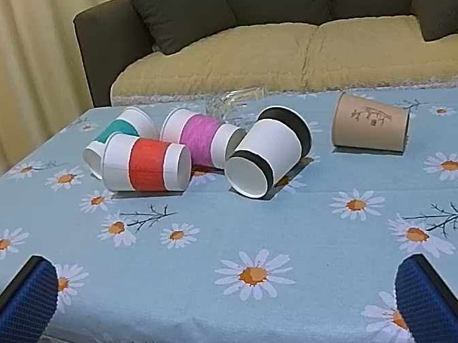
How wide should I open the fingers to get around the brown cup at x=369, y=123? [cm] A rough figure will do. Somewhere near 6 centimeters.
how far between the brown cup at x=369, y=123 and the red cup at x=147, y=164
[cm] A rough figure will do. 26 centimeters or so.
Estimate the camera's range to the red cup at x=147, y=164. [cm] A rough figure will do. It's 46 centimeters away.
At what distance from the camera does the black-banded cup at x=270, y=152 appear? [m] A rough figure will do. It's about 0.43 meters away.
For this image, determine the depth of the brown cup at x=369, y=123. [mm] 465 millimeters.
